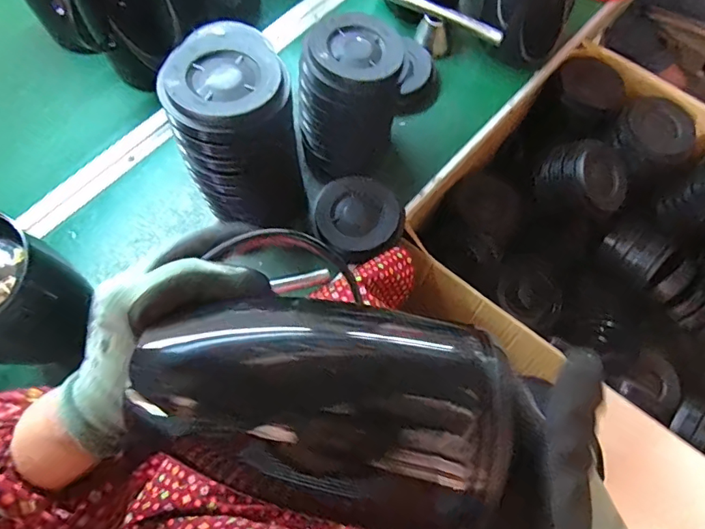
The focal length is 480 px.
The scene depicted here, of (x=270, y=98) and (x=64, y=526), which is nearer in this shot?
(x=64, y=526)

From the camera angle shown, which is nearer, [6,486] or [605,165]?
[6,486]

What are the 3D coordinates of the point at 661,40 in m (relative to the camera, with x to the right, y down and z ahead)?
(0.878, -0.636, 1.309)

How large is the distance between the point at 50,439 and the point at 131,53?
631 mm

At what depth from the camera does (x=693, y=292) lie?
72.3cm

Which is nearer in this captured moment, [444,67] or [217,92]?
[217,92]

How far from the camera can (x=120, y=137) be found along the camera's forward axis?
0.697m

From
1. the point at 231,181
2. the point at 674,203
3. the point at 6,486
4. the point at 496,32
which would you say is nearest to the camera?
the point at 6,486

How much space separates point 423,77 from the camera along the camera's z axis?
0.708 meters

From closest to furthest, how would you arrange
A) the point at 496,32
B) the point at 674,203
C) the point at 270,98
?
the point at 270,98 → the point at 496,32 → the point at 674,203

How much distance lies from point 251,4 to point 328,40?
1.075ft

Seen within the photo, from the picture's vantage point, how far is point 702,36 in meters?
1.127

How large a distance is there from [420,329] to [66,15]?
59.7cm

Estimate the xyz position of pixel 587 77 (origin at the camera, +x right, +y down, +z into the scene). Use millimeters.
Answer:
(385, -305, 761)

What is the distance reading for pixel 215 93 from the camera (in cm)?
46.7

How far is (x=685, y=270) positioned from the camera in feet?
2.343

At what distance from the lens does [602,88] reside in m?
0.755

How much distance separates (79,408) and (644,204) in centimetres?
85.9

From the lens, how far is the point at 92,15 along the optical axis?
669 mm

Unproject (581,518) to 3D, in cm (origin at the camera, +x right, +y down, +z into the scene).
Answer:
(11.2, 12.4, 22.3)

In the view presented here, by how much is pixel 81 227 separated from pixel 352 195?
0.367 meters

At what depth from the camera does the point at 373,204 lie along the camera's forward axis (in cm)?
63.2

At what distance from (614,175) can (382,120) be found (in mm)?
390
